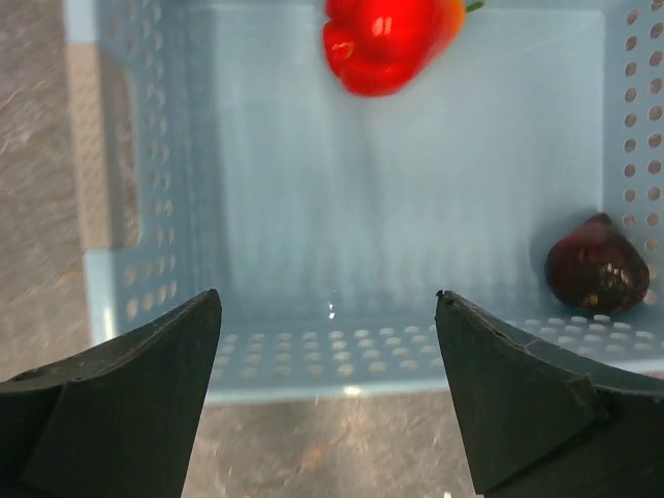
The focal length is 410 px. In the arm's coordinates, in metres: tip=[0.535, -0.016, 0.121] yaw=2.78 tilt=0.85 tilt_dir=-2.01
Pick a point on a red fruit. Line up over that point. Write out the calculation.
Red fruit: at (598, 274)
Where the gripper would land: (313, 271)
Gap right in the image ≈ 0.155 m
Gap up in the image ≈ 0.001 m
Image right, in the arm's axes = (cos(yaw), sin(yaw)) = (cos(2.78), sin(2.78)) = (-0.935, 0.354)
Image up, in the arm's axes = (-sin(yaw), cos(yaw)) = (-0.354, -0.935)
Move = gap right * image right + gap up * image up = 0.155 * (-0.935, 0.354) + 0.001 * (-0.354, -0.935) = (-0.145, 0.054) m
Target = tip + move = (0.535, -0.016) + (-0.145, 0.054) = (0.390, 0.038) m
Length of the move = sqrt((-0.145)^2 + 0.054^2) = 0.155 m
Lined up before moving (within 0.02 m)? 0.155 >= 0.02, so no
